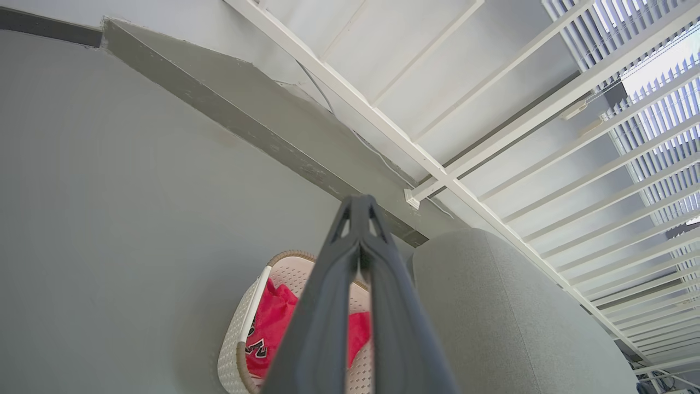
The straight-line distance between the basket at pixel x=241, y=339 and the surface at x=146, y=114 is 20.7in.
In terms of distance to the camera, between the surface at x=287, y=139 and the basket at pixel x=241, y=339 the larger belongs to the surface at x=287, y=139.
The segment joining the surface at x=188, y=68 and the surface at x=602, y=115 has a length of 49.7in.
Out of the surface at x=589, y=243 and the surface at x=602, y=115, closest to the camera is the surface at x=602, y=115.
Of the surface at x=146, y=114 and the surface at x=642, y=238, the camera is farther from the surface at x=642, y=238.
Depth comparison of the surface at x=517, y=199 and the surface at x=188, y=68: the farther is the surface at x=517, y=199.
